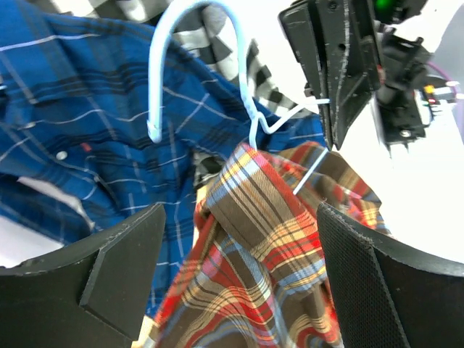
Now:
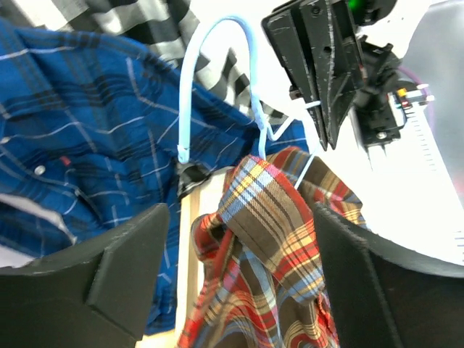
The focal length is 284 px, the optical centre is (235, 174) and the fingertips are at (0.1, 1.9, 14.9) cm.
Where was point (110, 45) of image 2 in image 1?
[134, 32]
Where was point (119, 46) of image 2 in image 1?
[143, 34]
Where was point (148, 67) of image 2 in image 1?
[171, 56]
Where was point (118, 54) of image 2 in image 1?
[142, 42]
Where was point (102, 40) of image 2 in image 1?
[127, 27]
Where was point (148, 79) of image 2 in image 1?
[171, 68]
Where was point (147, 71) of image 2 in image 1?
[170, 60]
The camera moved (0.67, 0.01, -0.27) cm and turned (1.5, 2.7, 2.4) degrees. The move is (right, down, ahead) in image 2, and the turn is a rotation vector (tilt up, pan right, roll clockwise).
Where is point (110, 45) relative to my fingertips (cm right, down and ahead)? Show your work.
Same point in image 1: (134, 32)
Lens distortion: small
With the camera's turn undone = (134, 32) rotated by (-1.5, -2.7, -2.4) degrees = (114, 43)
Shift in x = 114 − 110 = 4 px, too small to triangulate
Estimated depth ≈ 31.0 cm
Right of the camera ≈ -13.8 cm
Down from the camera ≈ -14.3 cm
From the fingertips = (right, down, depth) − fingertips = (-13.8, -14.3, 31.0) − (0.1, 1.9, 14.9) = (-13.9, -16.2, 16.1) cm
Would the fingertips close on that exact spot? no
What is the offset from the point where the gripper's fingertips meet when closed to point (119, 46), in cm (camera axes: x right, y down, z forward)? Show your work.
Same point in image 1: (143, 34)
Lens distortion: small
With the camera's turn undone = (143, 34) rotated by (-1.5, -2.7, -2.4) degrees = (124, 45)
Shift in x = 124 − 119 = 5 px, too small to triangulate
Estimated depth ≈ 31.4 cm
Right of the camera ≈ -12.9 cm
Down from the camera ≈ -14.3 cm
From the fingertips = (right, down, depth) − fingertips = (-12.9, -14.3, 31.4) − (0.1, 1.9, 14.9) = (-13.0, -16.2, 16.5) cm
Would the fingertips close on that exact spot? no
